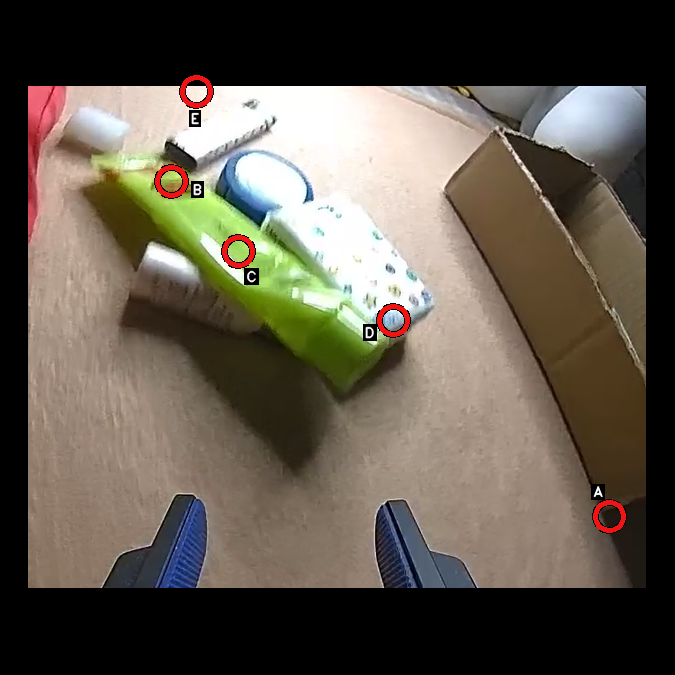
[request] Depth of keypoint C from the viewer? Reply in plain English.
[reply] About 212 mm.
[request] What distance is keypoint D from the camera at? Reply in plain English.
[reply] That's 232 mm.
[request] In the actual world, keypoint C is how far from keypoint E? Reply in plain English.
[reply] They're about 171 mm apart.
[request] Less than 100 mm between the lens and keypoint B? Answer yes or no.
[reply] no
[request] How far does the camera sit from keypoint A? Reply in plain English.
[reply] Estimated at 297 mm.
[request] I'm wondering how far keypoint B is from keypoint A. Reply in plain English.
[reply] Around 340 mm.
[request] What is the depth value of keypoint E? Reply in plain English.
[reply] I'd say 308 mm.
